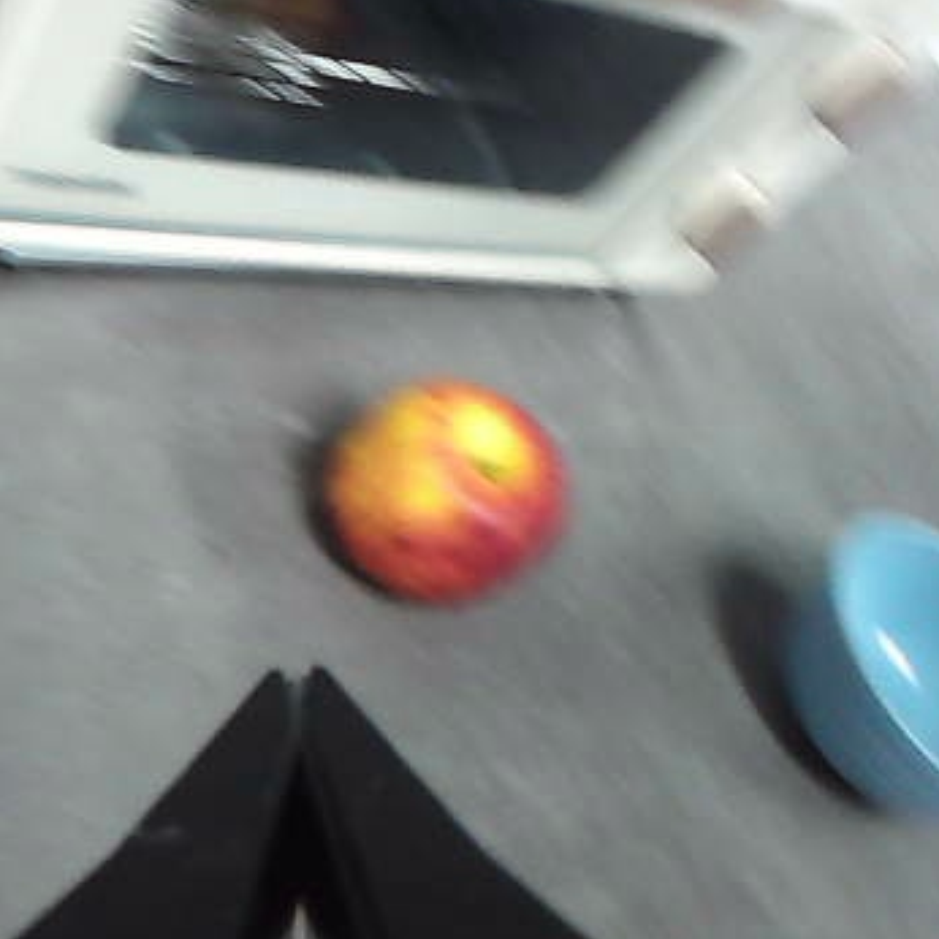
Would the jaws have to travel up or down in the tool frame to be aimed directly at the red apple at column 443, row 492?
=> To aim directly at the red apple at column 443, row 492, the end effector must shift, in its own frame, down.
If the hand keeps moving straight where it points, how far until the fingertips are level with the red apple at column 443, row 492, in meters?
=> The approach-axis offset between the TCP and the red apple at column 443, row 492 is 0.251 m.
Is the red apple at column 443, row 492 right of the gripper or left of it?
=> In this image, the red apple at column 443, row 492 sits on the gripper's right.
